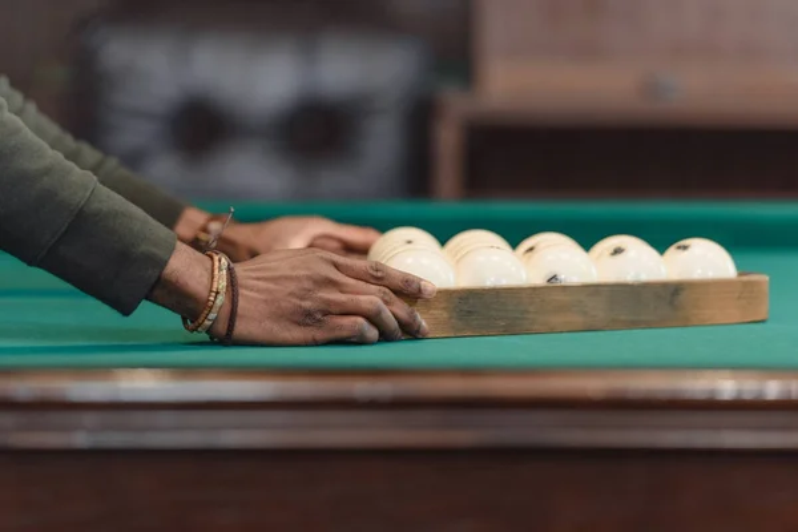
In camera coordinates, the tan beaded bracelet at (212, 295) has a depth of 1.55 metres.
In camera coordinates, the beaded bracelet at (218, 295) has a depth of 1.55 metres.
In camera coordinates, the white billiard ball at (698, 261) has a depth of 1.73 metres.
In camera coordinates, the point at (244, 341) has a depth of 1.55 metres.
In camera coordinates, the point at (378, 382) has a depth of 1.40 metres.
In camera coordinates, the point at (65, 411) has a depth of 1.39 metres.
